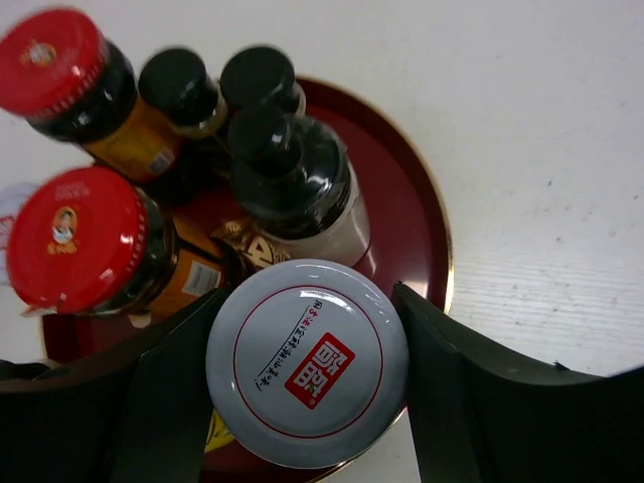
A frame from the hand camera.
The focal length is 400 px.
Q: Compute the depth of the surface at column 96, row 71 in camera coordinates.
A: Around 201 millimeters
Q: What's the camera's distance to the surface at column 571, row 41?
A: Around 299 millimeters
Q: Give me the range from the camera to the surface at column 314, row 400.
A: Around 108 millimeters
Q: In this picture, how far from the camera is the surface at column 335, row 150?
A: Around 182 millimeters
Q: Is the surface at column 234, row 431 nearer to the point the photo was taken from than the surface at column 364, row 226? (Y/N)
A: Y
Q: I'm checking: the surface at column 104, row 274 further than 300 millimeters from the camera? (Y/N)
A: N
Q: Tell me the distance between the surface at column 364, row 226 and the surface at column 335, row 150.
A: Around 79 millimeters
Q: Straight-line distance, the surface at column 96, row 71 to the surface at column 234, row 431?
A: Around 192 millimeters
